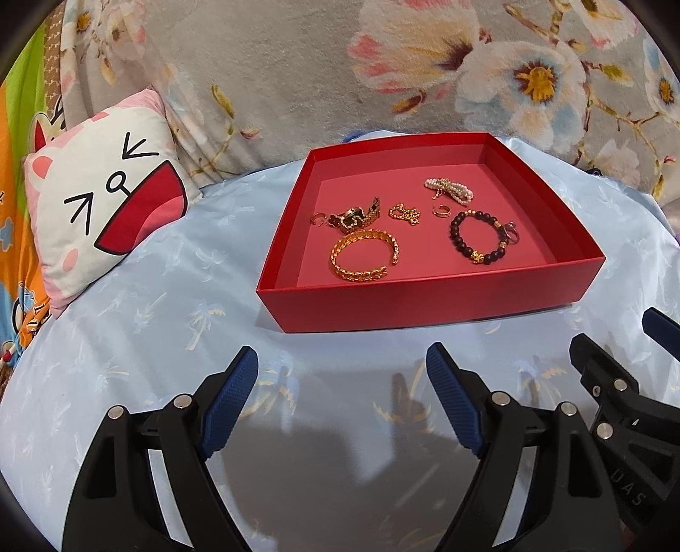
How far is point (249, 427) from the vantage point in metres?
0.130

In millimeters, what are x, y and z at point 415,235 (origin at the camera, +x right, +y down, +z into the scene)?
(69, -37, 231)

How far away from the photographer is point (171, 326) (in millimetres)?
202

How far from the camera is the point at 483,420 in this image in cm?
6.1

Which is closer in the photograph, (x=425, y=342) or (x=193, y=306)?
(x=425, y=342)

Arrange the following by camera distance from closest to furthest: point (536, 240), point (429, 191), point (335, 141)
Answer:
point (536, 240), point (429, 191), point (335, 141)

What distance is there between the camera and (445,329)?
165mm

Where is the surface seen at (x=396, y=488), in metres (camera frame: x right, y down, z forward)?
(0.028, 0.106, 0.096)

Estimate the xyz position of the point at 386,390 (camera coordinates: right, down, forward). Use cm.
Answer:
(2.7, 6.7, 14.1)

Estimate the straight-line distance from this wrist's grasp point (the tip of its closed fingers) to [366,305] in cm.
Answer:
3.2

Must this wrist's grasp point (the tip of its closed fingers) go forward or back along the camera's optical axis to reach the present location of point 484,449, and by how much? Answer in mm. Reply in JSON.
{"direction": "back", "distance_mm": 76}

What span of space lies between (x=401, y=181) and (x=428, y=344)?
0.214m

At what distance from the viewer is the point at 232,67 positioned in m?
0.279

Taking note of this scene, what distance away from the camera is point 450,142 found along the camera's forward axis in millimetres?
286

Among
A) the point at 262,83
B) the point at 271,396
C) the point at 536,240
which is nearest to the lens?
the point at 271,396

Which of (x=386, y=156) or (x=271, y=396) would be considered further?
(x=386, y=156)

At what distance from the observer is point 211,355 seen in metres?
0.175

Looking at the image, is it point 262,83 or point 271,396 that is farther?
point 262,83

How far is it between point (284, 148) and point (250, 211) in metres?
0.150

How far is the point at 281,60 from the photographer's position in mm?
271

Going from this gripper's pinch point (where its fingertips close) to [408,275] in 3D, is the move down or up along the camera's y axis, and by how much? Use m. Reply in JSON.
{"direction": "up", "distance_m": 0.035}

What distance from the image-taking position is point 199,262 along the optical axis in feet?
0.863

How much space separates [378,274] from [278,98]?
31.9 cm

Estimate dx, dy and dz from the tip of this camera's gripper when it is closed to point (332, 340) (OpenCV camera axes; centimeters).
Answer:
(-0.5, 1.0, 4.4)

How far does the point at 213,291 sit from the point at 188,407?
0.606 ft

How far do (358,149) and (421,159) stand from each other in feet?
0.277

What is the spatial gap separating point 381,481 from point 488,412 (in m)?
0.075
